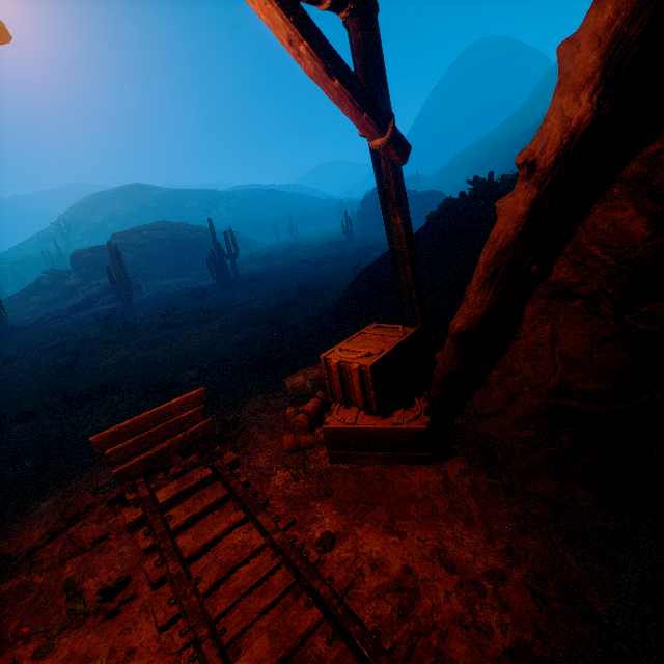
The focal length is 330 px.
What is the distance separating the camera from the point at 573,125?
203cm

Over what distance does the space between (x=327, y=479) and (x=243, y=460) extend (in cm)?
126

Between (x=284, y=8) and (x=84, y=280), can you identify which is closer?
(x=284, y=8)

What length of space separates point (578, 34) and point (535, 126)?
57.4m

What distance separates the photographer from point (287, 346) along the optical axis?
334 inches

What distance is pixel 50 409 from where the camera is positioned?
7.28 meters

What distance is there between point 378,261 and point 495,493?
5855 mm

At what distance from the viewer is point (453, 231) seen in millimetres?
6043

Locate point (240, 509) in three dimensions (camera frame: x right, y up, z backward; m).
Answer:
(-0.87, -1.69, -3.15)

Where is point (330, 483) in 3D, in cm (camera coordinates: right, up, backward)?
(-2, -151, -331)

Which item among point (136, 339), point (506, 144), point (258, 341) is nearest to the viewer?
point (258, 341)

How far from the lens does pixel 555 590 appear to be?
7.16 ft

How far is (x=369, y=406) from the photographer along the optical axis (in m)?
3.45

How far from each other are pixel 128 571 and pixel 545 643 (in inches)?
125

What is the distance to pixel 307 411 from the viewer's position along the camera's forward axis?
3996mm

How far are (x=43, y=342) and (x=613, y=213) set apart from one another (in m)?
17.5

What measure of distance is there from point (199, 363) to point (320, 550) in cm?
668

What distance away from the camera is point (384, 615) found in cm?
219

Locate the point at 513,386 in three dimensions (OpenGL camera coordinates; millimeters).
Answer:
(1687, -508, -3094)

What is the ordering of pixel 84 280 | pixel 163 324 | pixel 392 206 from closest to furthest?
pixel 392 206, pixel 163 324, pixel 84 280

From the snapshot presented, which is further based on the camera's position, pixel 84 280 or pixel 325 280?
pixel 84 280

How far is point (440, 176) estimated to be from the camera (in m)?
74.7

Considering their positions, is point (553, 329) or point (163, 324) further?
point (163, 324)
